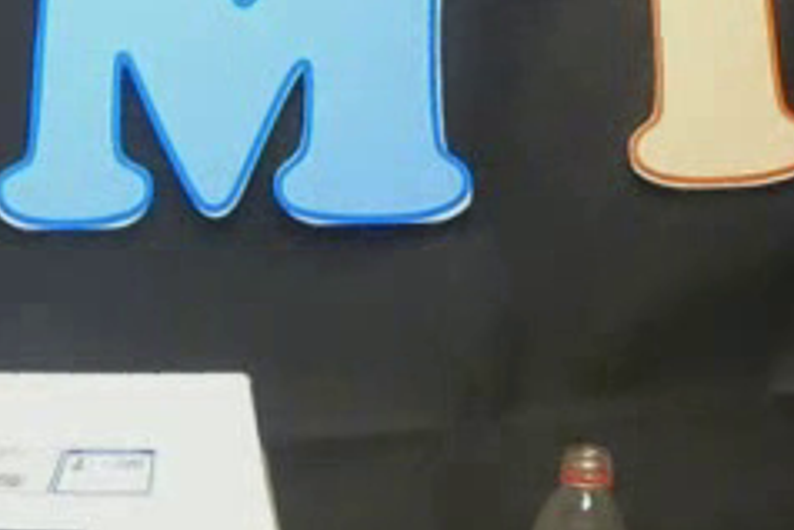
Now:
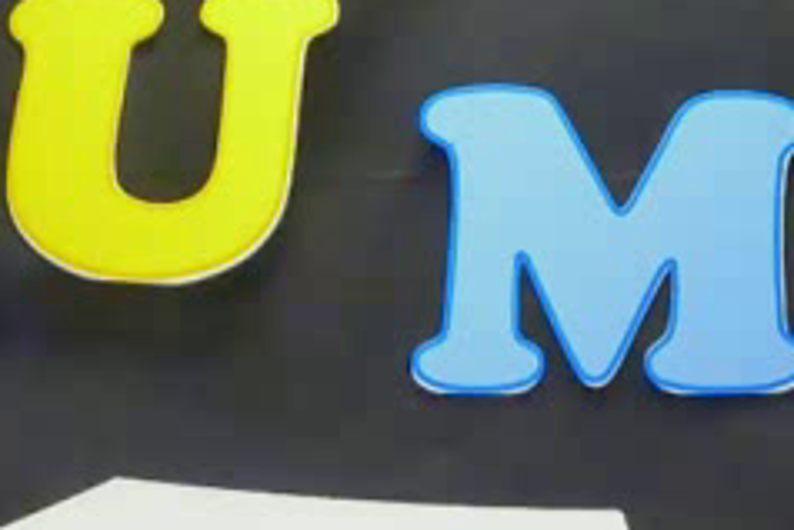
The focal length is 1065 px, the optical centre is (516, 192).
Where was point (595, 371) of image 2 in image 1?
[214, 198]
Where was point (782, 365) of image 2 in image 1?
[438, 189]
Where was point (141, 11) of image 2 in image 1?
out of view
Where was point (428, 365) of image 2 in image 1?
[13, 195]
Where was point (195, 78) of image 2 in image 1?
out of view
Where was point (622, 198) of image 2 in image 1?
out of view
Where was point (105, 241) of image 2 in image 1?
out of view
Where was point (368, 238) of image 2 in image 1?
out of view
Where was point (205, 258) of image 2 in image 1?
out of view
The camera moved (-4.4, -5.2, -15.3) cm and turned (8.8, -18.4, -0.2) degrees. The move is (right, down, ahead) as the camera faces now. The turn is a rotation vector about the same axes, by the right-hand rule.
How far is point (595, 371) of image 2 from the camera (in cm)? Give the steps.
In image 1: (214, 198)
Lens distortion: too large to triangulate
Estimated depth ≈ 88.8 cm
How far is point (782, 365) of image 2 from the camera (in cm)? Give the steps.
In image 1: (438, 189)
Lens distortion: too large to triangulate
Estimated depth ≈ 88.6 cm
